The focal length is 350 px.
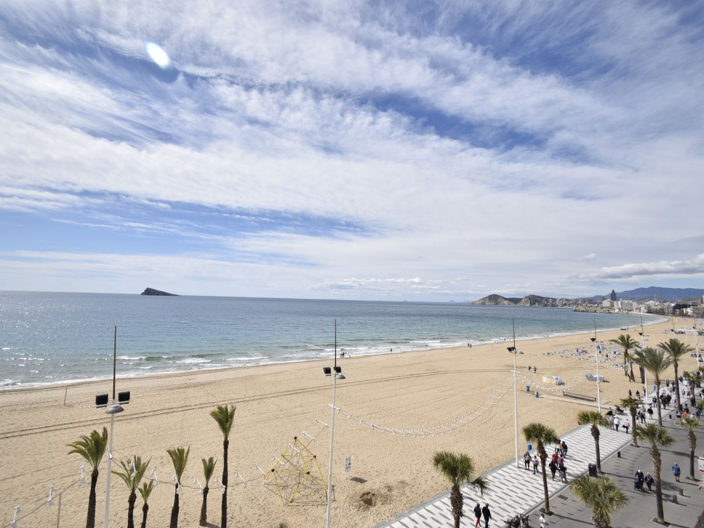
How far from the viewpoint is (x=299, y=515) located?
15.8m

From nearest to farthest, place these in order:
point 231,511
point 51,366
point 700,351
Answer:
point 231,511 → point 51,366 → point 700,351

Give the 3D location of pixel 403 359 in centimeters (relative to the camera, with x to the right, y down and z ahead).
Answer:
(820, 1554, 5715)

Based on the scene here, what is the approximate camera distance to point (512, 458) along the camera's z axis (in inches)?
846

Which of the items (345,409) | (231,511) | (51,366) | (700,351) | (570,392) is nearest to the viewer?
(231,511)

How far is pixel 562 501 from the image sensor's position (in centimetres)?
1665

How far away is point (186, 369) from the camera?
154 ft

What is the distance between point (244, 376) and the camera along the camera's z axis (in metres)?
41.7

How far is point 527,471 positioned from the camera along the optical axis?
19.7 metres

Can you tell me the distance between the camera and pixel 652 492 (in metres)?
17.5

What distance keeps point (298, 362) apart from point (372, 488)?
36.4 metres

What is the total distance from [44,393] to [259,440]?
25.9 m

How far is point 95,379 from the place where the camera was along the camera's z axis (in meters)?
39.7

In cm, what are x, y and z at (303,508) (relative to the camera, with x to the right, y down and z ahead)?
(-233, 1150, 1636)

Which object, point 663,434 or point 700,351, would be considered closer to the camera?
point 663,434

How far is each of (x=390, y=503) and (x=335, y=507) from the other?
2.57 m

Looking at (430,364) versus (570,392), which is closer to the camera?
(570,392)

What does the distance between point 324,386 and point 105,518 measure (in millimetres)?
29009

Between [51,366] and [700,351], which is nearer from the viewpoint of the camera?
[51,366]

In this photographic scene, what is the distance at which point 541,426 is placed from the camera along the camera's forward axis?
1696 centimetres

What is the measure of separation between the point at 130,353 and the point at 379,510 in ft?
179

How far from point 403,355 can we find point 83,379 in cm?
4569

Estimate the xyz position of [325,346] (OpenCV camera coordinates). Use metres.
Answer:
(-5.58, 16.83, 71.10)
